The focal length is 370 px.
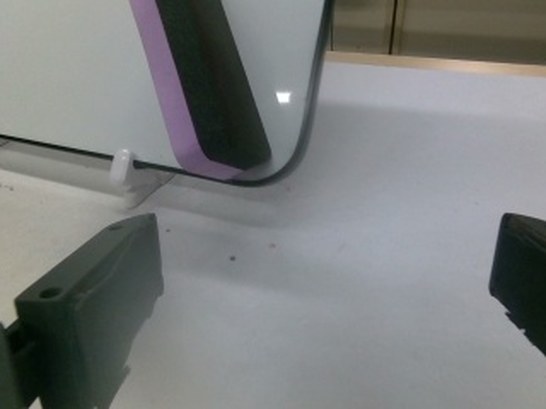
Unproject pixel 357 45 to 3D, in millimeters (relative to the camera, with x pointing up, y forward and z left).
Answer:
(505, 1158, -268)

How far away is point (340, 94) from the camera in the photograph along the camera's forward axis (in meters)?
0.336

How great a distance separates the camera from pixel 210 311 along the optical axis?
0.561ft

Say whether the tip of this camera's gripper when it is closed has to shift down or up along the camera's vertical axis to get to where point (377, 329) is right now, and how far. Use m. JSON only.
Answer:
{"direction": "down", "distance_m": 0.047}

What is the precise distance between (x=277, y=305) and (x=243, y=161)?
0.068m

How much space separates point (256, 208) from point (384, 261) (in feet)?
0.267

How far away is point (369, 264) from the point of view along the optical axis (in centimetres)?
18.3

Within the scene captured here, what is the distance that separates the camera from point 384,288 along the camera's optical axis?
17.1 cm

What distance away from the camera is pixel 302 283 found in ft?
0.583

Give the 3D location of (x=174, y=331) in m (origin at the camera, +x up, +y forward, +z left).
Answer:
(-0.056, 0.164, 0.043)

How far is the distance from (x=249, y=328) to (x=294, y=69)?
12.9cm

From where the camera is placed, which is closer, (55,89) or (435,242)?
(435,242)

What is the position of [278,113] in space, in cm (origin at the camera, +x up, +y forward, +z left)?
(4.8, 19.4, -0.3)

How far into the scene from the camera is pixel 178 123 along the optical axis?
6.17 inches

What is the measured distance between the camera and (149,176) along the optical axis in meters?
0.237

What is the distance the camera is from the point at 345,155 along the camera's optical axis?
26.0 cm

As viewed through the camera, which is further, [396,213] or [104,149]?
[104,149]

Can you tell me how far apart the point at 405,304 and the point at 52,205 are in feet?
0.725

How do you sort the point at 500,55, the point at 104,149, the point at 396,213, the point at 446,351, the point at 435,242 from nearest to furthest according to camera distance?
the point at 446,351, the point at 435,242, the point at 396,213, the point at 104,149, the point at 500,55

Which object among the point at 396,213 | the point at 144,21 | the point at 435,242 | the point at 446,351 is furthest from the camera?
the point at 396,213

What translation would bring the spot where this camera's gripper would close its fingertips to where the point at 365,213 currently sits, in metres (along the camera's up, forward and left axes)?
(0.001, 0.100, -0.039)

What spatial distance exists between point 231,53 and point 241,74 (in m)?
0.011

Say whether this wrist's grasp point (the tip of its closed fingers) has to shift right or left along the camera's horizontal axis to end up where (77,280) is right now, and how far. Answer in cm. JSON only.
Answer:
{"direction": "left", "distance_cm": 4.8}

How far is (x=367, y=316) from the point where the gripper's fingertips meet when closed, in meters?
0.071

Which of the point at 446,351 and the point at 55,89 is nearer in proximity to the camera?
the point at 446,351

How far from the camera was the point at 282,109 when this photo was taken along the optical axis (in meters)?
0.193

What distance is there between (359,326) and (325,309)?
1.7 cm
